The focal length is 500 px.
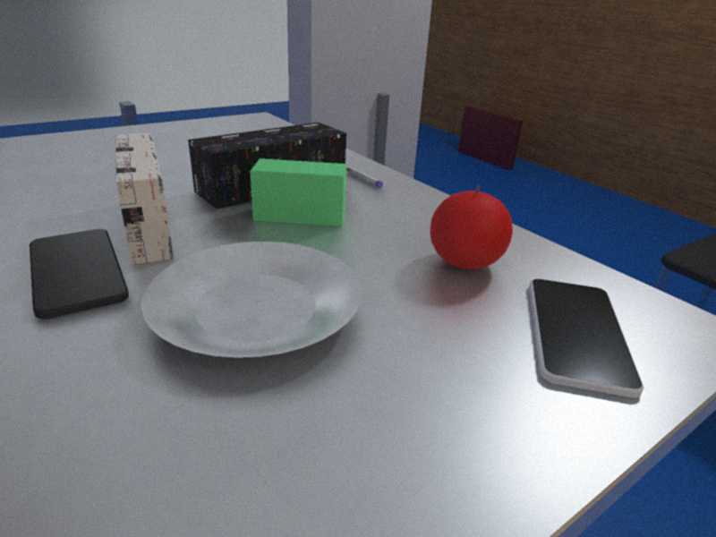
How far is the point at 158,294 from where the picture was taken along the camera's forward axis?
16.72 inches

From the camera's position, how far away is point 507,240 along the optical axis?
491 mm

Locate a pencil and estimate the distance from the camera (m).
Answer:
[365,177], 0.738 m

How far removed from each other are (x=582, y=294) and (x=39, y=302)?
1.572 feet

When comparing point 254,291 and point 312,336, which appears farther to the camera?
point 254,291

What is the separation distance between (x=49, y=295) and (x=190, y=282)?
0.377 feet

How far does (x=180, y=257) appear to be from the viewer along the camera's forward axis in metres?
0.518

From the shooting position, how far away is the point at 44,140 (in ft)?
2.782

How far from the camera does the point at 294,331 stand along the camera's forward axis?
0.409 m

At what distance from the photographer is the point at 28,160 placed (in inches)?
29.68

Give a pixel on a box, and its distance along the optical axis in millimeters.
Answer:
(242, 150), 617 millimeters

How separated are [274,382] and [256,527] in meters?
0.111

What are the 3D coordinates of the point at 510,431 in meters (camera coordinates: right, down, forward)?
(0.101, 0.108, 0.333)

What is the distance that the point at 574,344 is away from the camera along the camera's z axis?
0.406 m

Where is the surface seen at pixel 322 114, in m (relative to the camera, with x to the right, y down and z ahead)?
(-0.112, -0.490, 1.602)

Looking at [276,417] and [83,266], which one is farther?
[83,266]

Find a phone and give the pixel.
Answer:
[74, 274]

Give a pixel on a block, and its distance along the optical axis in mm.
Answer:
(298, 192), 582 mm

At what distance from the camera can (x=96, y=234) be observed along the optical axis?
53.6cm

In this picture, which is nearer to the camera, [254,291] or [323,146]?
[254,291]

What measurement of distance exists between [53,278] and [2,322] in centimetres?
5.9
